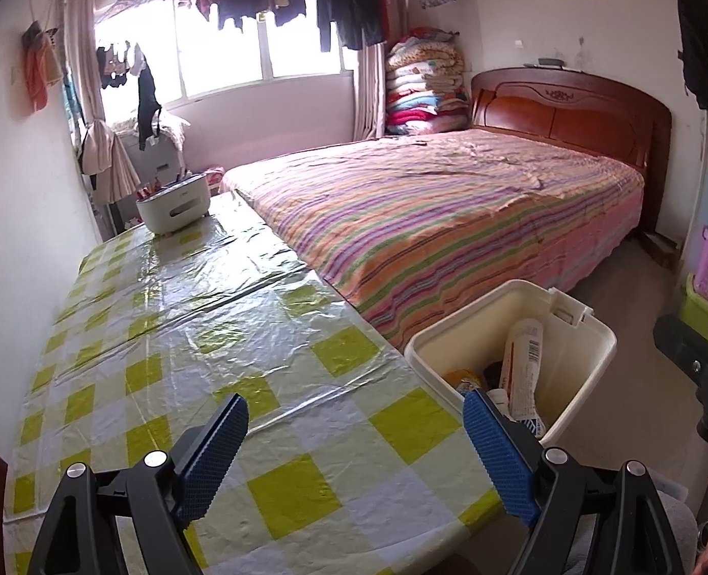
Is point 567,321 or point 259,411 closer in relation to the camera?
point 259,411

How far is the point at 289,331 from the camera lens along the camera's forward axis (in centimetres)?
34.3

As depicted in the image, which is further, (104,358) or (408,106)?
(408,106)

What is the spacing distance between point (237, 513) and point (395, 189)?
71.6 cm

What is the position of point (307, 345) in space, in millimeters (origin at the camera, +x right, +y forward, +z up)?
(-49, 320, -60)

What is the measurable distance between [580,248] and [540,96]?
1.63 m

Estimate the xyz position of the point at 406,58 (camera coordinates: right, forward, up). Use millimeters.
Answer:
(451, 2178, 2028)

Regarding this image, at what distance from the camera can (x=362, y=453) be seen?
20.9cm

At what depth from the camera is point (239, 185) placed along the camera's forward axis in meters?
1.15

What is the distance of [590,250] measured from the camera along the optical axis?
34.36 inches

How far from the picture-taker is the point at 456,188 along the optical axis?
2.373 ft

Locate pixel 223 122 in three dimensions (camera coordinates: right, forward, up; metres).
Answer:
(-1.113, 2.244, 1.434)

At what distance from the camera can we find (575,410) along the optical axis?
0.20 metres

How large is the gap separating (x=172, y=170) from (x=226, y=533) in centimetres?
222.3

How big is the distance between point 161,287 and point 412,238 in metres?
0.44

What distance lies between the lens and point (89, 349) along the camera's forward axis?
349 millimetres

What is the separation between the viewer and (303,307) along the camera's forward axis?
379mm

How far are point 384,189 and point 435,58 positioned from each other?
2275 mm

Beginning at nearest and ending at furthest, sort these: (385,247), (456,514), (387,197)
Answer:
1. (456,514)
2. (385,247)
3. (387,197)

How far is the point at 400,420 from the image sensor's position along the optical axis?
23.1cm

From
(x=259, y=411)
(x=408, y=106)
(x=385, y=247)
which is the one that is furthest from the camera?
(x=408, y=106)

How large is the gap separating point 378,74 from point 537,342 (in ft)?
9.62

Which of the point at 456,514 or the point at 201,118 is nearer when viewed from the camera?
the point at 456,514
